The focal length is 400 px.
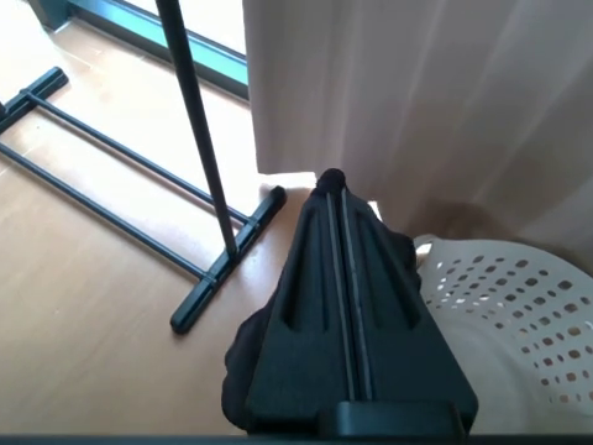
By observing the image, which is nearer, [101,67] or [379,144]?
[379,144]

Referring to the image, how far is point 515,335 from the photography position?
726 mm

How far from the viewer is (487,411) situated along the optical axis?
752 millimetres

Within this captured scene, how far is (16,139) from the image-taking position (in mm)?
1019

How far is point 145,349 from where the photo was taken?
79.0 centimetres

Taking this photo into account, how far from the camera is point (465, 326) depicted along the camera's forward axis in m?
0.800

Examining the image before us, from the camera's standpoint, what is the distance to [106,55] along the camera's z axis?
3.820 feet

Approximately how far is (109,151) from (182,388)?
2.002 feet

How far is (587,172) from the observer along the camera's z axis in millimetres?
476

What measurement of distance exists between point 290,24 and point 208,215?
47.1cm

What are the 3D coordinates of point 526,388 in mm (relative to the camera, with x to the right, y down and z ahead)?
(432, 312, 732)

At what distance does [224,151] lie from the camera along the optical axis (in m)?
1.013

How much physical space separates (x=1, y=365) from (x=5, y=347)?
3.3cm

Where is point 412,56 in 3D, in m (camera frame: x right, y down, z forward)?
(0.166, -0.238, 0.565)

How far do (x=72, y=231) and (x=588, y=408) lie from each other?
1.049 metres

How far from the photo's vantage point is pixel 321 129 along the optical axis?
2.654ft

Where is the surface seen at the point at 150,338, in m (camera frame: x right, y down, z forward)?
(-0.292, 0.231, 0.800)

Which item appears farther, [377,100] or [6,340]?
[6,340]

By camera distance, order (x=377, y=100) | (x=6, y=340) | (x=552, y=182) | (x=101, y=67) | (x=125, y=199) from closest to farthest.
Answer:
(x=552, y=182)
(x=377, y=100)
(x=6, y=340)
(x=125, y=199)
(x=101, y=67)

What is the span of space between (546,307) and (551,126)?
0.987ft

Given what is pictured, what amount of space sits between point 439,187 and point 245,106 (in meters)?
0.606

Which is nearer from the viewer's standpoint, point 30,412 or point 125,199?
point 30,412

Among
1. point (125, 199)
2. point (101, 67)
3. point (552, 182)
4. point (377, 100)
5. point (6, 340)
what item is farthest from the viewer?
point (101, 67)
